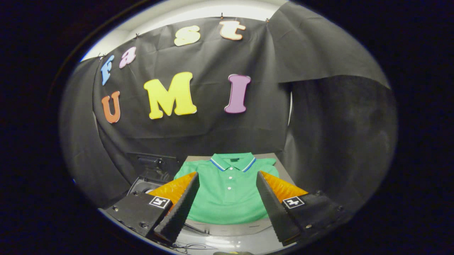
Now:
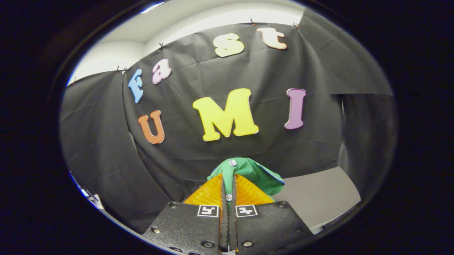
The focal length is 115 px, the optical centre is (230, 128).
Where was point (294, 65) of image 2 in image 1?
[244, 53]
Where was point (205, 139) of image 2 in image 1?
[150, 116]
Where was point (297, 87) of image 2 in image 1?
[241, 74]
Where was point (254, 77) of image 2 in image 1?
[200, 63]
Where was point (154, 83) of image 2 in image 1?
[119, 67]
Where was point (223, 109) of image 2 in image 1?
[167, 89]
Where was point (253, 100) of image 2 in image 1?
[193, 83]
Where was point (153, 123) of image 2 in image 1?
[113, 103]
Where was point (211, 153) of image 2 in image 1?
[156, 131]
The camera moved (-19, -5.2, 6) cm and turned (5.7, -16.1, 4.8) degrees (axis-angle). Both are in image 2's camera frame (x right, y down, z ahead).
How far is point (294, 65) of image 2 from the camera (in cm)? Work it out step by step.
In image 1: (244, 53)
Lens distortion: too large to triangulate
Depth by eye ≈ 51.5 cm
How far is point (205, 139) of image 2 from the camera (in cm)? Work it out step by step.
In image 1: (150, 116)
Lens distortion: too large to triangulate
Depth by eye ≈ 73.4 cm
